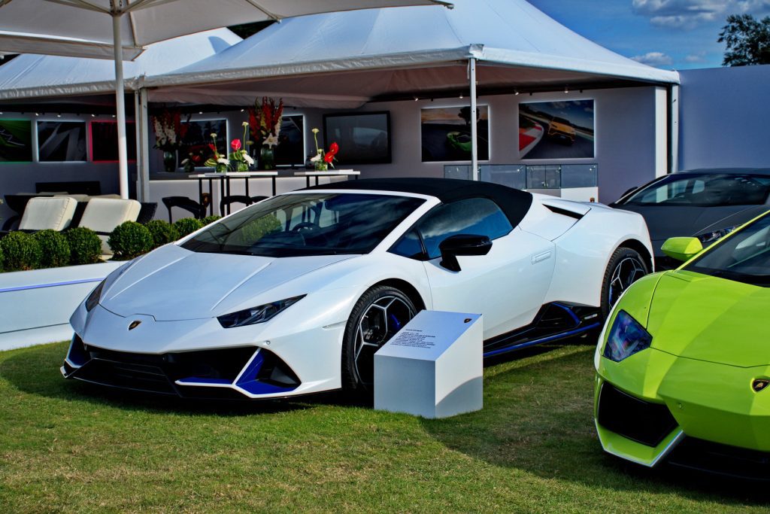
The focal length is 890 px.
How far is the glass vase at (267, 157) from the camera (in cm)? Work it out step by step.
Endpoints: (266, 145), (266, 169)
True size ≈ 40.6 cm
Size in pixels = 169 - 145 = 24 px
Depth = focal length * true size / size in pixels = 890 * 40.6 / 24 = 1505.6 cm
